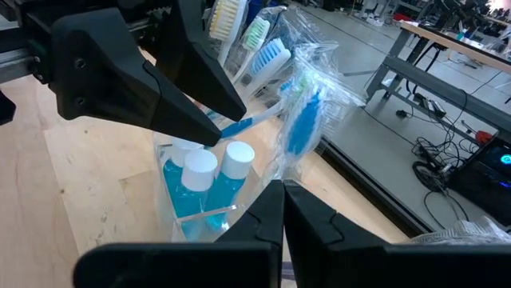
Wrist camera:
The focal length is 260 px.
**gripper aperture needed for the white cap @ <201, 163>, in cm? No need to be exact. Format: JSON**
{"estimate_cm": 2}

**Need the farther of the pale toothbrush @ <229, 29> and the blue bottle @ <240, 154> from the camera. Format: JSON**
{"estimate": "blue bottle"}

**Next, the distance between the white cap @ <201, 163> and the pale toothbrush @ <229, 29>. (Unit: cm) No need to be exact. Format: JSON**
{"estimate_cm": 8}

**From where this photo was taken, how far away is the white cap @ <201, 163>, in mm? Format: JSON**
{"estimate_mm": 167}

